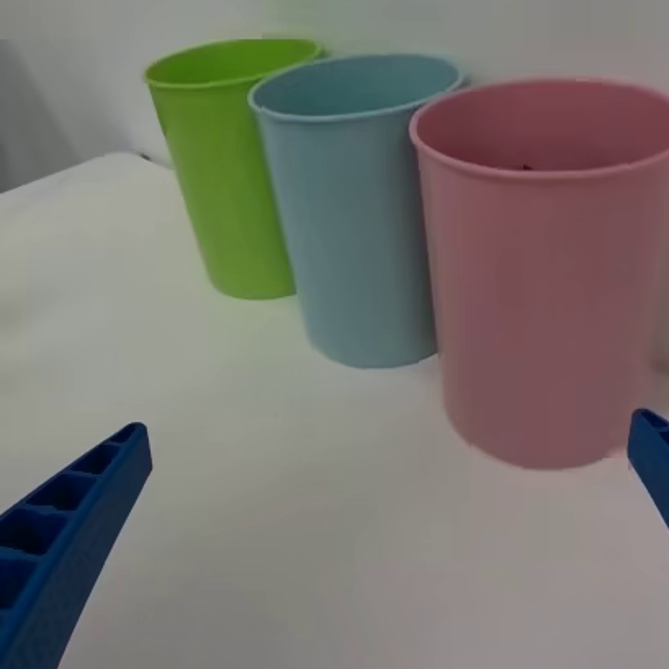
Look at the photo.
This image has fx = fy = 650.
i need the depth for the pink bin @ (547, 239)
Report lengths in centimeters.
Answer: 33.9 cm
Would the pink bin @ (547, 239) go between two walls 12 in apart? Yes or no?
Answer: Yes
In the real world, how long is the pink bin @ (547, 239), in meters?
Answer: 0.264 m
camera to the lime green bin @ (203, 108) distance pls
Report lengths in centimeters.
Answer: 53.6 cm
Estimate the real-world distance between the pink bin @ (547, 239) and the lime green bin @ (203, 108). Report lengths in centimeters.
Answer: 32.8 cm
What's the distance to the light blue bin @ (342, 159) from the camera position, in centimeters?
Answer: 43.6 cm
